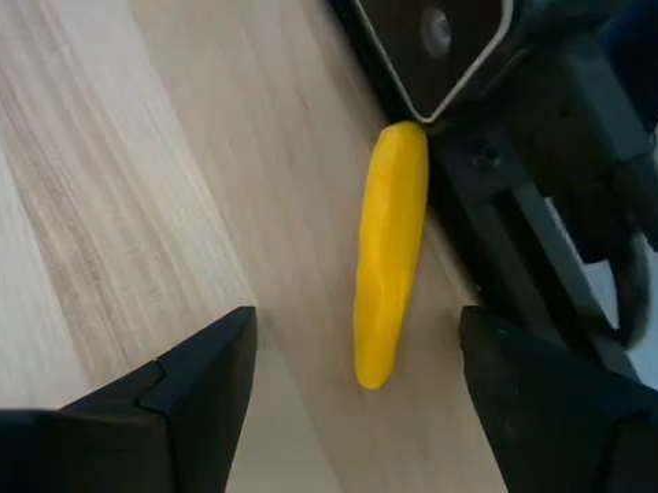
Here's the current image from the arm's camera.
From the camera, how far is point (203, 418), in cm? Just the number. 7.2
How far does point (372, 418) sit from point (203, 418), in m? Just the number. 0.047
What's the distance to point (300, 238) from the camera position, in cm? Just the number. 11.1
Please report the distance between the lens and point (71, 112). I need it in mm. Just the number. 110
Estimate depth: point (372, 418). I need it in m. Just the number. 0.106
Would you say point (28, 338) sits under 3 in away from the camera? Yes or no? No.
